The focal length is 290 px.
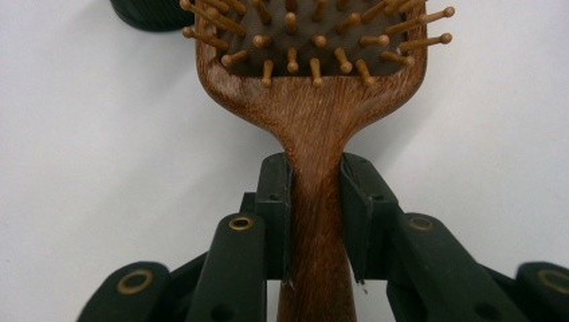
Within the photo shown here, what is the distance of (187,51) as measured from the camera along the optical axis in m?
0.177

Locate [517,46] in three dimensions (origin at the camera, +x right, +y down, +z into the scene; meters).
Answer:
(0.130, -0.064, 0.161)

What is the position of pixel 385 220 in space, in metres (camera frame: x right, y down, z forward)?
(0.024, 0.014, 0.069)

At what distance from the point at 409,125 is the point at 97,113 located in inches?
6.88

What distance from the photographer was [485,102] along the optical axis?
0.152 meters

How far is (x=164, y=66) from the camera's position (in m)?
0.175

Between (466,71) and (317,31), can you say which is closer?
(317,31)

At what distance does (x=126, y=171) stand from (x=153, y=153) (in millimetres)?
17

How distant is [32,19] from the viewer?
0.194 metres

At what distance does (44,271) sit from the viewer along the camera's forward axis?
5.56 inches

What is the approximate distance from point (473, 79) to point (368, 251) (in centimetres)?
13.7

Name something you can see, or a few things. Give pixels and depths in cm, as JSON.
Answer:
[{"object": "brown handle", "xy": [316, 201], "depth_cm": 8.4}]

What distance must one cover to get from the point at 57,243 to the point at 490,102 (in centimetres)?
23.4

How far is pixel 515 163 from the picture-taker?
141mm

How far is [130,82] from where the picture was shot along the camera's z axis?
0.566ft

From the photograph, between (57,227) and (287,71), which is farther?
(57,227)

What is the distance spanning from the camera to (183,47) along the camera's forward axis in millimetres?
178

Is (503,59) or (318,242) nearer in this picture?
(318,242)
